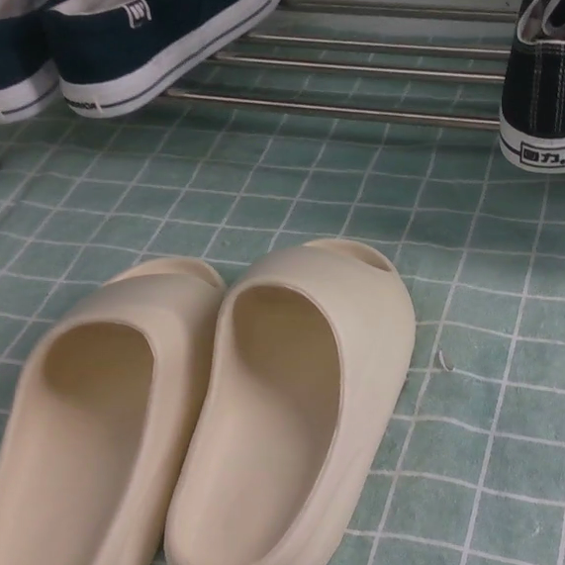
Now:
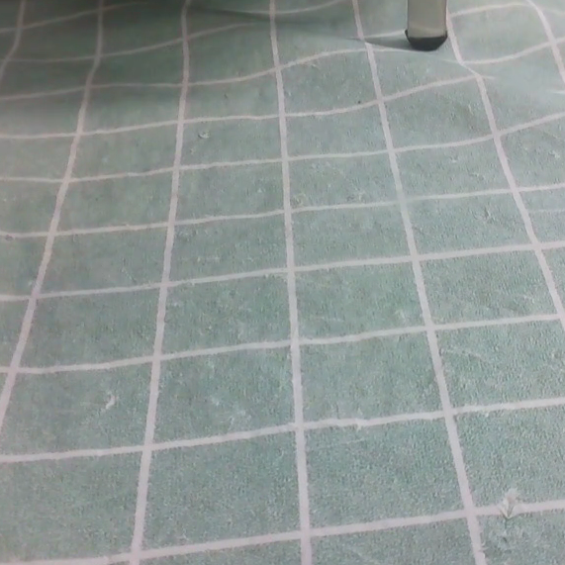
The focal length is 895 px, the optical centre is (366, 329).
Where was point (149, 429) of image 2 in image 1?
[560, 559]
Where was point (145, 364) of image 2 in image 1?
[560, 508]
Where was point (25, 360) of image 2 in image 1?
[486, 482]
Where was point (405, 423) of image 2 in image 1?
out of view
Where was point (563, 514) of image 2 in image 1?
out of view
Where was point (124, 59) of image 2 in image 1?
[561, 230]
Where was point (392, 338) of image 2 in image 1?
out of view
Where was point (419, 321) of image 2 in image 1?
out of view
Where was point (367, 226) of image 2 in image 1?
out of view
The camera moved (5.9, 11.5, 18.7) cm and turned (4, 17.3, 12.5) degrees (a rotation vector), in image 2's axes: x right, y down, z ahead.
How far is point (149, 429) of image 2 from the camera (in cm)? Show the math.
Same point in image 1: (560, 559)
Lens distortion: small
With the camera's turn undone = (560, 559) rotated by (-4, -17.3, -12.5) degrees = (341, 601)
Parallax in x = 341 - 149 = 192 px
Pixels from centre = 341 - 366 = -25 px
Depth = (focal length * move right - pixels from centre * move ahead) / parallax = (895 * 5.9 - (-25) * 18.7) / 192 = (5280.5 - (-467.5)) / 192 = 5748 / 192 = 29.9 cm
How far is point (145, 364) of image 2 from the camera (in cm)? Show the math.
Same point in image 1: (560, 508)
Lens distortion: small
With the camera's turn undone = (560, 508) rotated by (-4, -17.3, -12.5) degrees = (330, 552)
Parallax in y = 552 - 364 = 188 px
Pixels from centre = 552 - 329 = 223 px
Depth = (focal length * move down - pixels from centre * move ahead) / parallax = (895 * 11.5 - 223 * 18.7) / 188 = (10292.5 - 4170.1) / 188 = 6122.4 / 188 = 32.6 cm
